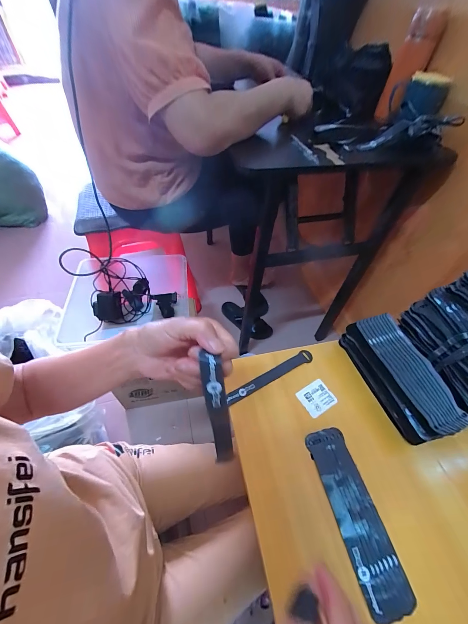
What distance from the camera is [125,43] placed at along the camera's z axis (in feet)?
1.307

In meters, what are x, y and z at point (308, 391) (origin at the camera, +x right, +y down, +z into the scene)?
(0.133, 0.142, 0.460)

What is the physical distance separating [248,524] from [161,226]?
78.5 centimetres

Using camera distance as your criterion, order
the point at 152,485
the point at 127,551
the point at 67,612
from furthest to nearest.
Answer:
the point at 152,485 → the point at 127,551 → the point at 67,612

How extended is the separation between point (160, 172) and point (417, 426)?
754 millimetres

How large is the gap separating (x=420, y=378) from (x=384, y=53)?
80.2cm

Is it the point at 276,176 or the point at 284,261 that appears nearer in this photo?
the point at 276,176

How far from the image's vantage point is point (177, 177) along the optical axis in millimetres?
679

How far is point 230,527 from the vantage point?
42.1 cm

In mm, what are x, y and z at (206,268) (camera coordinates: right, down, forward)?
(-182, -280, 1659)

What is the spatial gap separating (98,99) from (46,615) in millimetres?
723

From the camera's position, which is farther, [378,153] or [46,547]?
[378,153]

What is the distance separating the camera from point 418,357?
444 millimetres

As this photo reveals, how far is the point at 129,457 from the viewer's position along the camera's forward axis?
1.485ft

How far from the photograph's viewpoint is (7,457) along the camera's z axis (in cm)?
20.3

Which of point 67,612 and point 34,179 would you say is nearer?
point 67,612

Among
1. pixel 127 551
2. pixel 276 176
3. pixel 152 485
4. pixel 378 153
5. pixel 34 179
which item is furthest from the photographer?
pixel 34 179

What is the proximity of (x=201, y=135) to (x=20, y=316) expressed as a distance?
0.715 meters

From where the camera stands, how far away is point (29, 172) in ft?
5.090

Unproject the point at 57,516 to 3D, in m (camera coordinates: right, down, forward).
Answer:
(-0.145, 0.168, 0.213)

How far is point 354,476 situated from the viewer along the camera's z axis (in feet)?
1.264

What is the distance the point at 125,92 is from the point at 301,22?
0.899 meters

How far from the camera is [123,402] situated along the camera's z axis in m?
0.864
